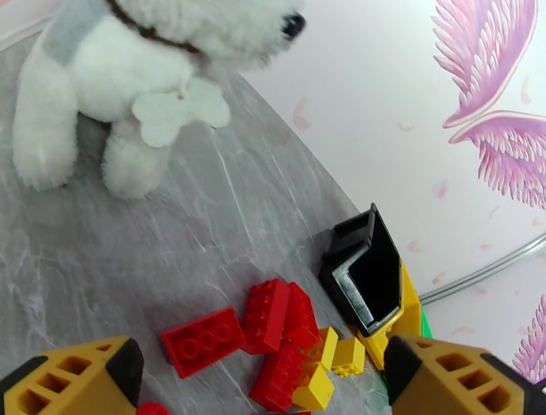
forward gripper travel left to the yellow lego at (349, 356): 130mm
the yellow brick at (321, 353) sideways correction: right: 54mm
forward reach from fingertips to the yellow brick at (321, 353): 105mm
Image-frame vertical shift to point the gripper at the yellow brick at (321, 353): down
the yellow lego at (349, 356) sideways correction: right: 100mm
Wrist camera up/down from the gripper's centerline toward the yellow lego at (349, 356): down
